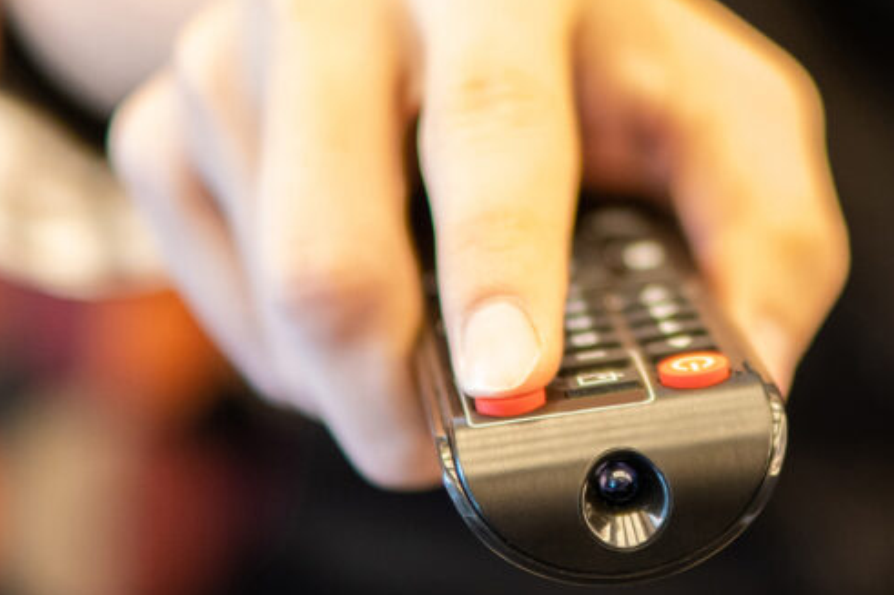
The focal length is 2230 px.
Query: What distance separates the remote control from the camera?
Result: 30.2 cm
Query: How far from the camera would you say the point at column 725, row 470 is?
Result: 30.0 cm
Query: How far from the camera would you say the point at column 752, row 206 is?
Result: 35.5 cm
